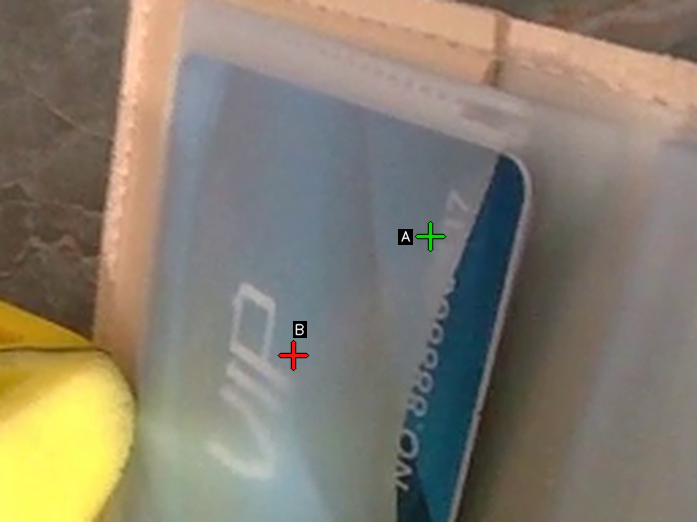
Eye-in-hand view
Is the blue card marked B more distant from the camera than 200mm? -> No
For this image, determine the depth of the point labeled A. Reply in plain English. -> The distance from the camera to the point labeled A is 98mm.
